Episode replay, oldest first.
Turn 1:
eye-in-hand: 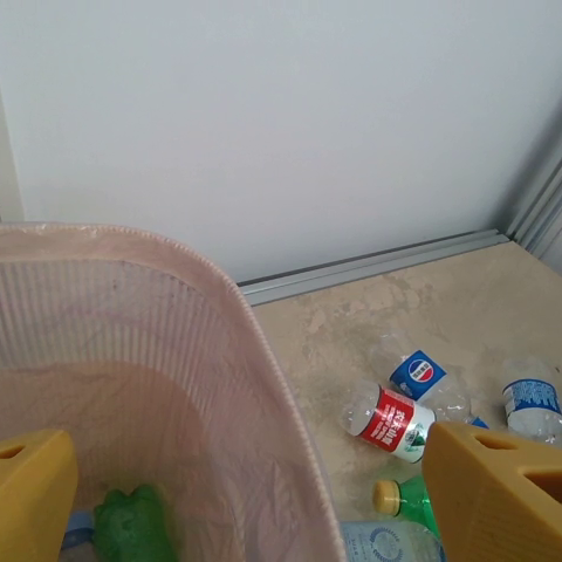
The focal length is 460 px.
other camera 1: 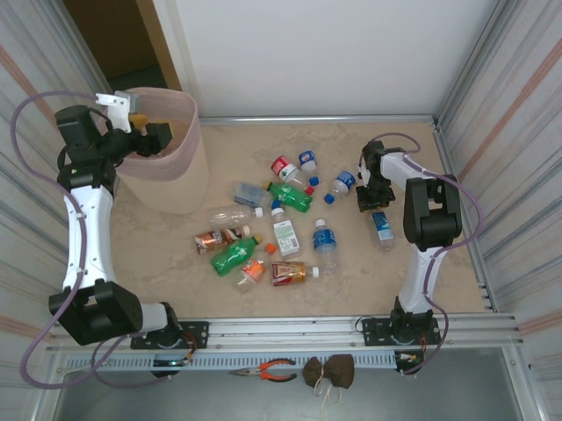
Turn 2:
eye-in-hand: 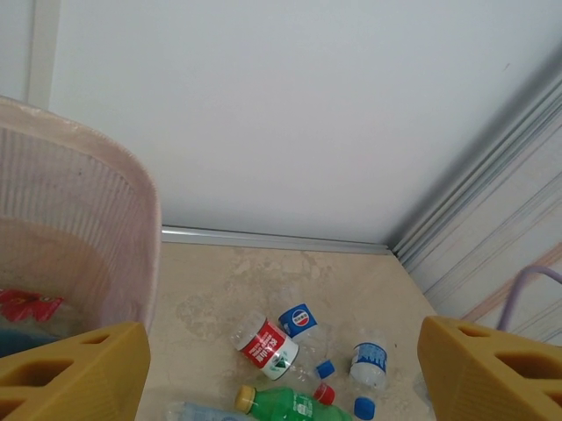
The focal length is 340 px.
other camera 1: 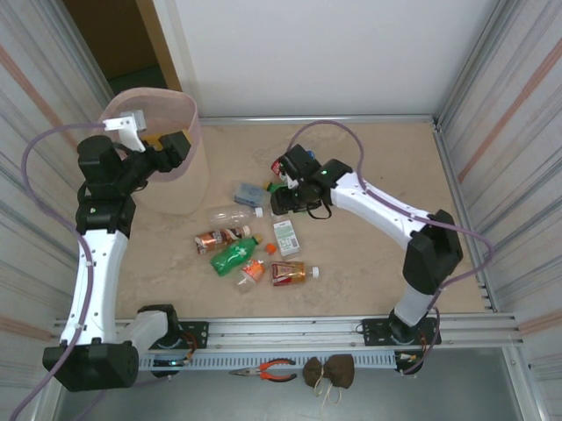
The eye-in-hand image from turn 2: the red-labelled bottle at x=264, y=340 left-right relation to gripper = left
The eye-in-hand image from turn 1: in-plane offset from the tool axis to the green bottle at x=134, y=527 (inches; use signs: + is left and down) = [+3.4, +10.4]
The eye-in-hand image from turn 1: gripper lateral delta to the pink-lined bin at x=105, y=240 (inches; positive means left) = +3.0
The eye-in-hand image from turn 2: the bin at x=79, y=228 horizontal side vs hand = left
